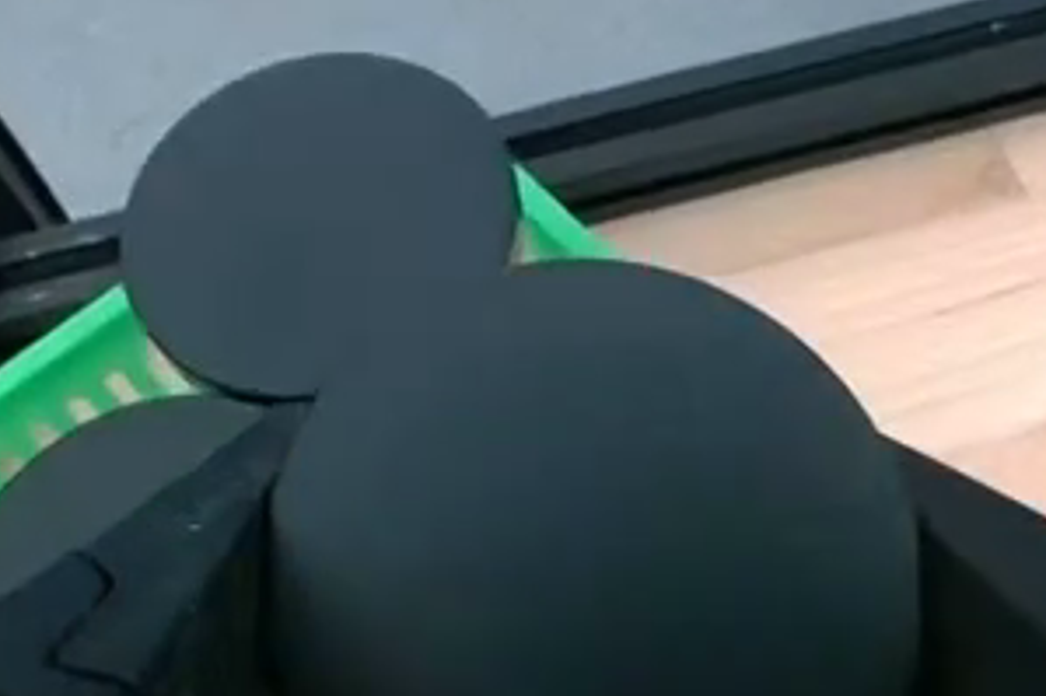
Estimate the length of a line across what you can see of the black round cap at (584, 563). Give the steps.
True span ~ 4.4 cm
Endpoints: (271, 563), (914, 563)
Apparent span = 914 - 271 = 643 px
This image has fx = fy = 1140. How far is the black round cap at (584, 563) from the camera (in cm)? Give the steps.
Depth = focal length * true span / apparent span = 1140 * 4.4 / 643 = 7.8 cm
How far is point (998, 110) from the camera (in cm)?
23.9
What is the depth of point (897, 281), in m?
0.22
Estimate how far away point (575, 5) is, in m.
1.32
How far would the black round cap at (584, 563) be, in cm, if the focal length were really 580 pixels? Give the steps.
Depth = focal length * true span / apparent span = 580 * 4.4 / 643 = 4.0 cm
